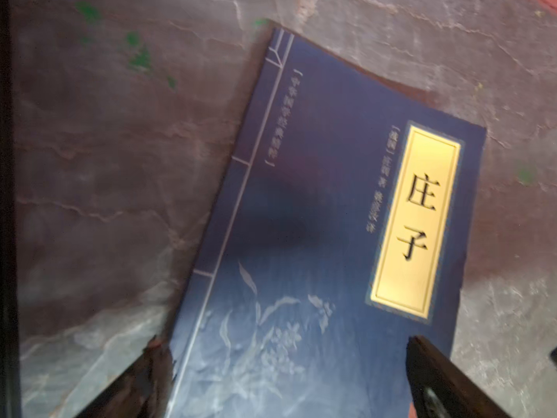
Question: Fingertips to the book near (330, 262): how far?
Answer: Estimated at 4.7 centimetres.

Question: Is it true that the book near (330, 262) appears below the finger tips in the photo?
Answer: No.

